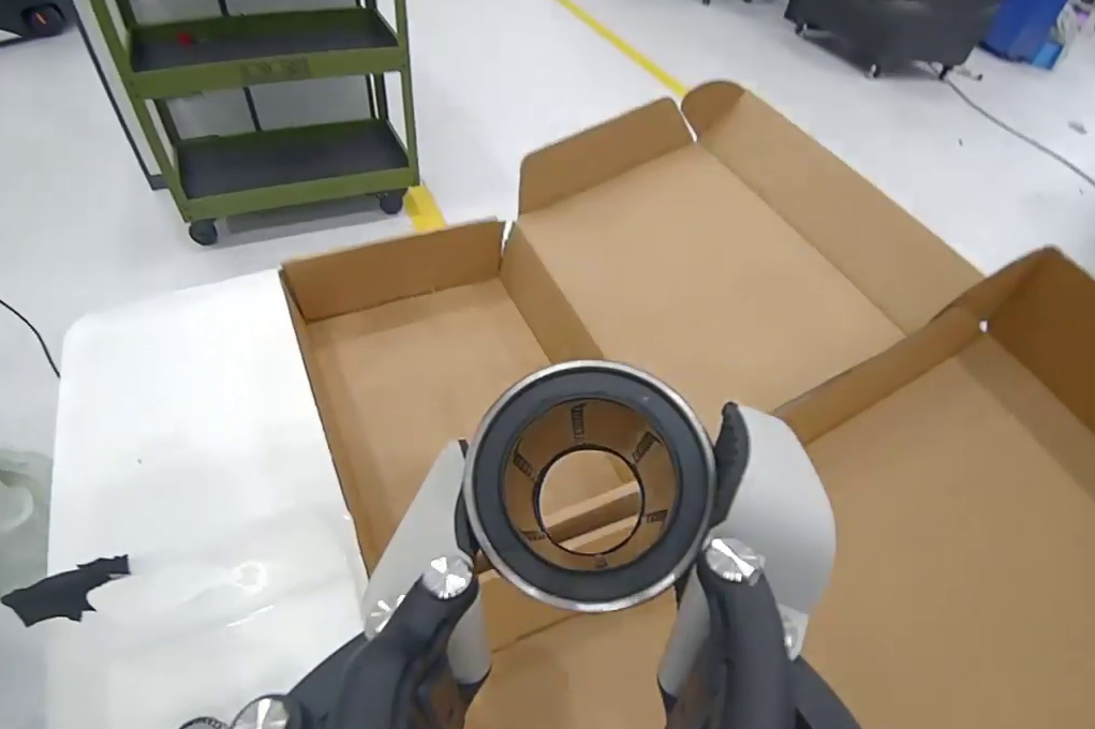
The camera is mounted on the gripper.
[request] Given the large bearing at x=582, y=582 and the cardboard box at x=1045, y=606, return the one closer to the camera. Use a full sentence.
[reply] Of the large bearing at x=582, y=582 and the cardboard box at x=1045, y=606, the one in front from the camera's view is the large bearing.
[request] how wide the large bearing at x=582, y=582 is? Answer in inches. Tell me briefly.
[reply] The large bearing at x=582, y=582 is roughly 2.0 inches across.
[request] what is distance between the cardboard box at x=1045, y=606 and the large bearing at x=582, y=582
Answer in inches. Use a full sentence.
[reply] The straight-line distance between the cardboard box at x=1045, y=606 and the large bearing at x=582, y=582 is 10.9 inches.
